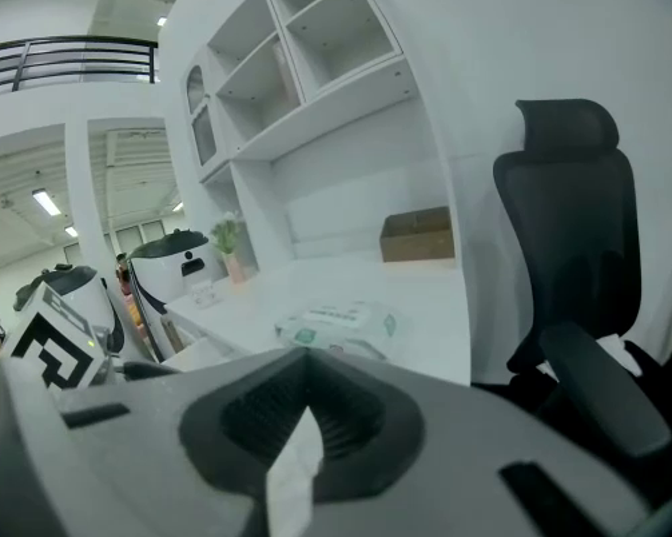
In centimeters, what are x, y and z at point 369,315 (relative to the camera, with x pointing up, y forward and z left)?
(-6.8, 28.5, -4.8)

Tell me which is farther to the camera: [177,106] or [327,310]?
[177,106]

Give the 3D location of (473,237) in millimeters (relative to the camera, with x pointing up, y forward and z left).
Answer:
(96, 600, -455)

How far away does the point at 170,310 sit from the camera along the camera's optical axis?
63.7cm

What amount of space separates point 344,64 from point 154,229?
5.10m

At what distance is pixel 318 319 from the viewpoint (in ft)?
0.97

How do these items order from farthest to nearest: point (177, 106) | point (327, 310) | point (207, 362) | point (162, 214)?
point (162, 214)
point (177, 106)
point (207, 362)
point (327, 310)

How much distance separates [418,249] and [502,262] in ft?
1.14

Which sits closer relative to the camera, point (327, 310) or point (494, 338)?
point (327, 310)

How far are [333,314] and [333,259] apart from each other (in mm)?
480

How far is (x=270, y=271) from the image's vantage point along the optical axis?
0.83 m

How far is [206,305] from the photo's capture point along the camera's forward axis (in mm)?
553

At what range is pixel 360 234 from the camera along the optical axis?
788 mm

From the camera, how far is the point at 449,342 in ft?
0.81

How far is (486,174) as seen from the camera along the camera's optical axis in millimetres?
511

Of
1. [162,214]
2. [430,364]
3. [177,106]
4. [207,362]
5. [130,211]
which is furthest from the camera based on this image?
[162,214]

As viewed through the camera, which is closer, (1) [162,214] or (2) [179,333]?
(2) [179,333]

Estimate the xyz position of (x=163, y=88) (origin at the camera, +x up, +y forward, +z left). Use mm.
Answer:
(1721, 1090, 1633)

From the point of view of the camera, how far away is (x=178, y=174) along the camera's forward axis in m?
1.35

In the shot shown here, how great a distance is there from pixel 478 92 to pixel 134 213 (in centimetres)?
508.4

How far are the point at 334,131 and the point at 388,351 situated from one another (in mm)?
762

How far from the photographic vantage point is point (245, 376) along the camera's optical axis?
0.238 feet

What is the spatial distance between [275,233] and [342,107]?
56.5 cm
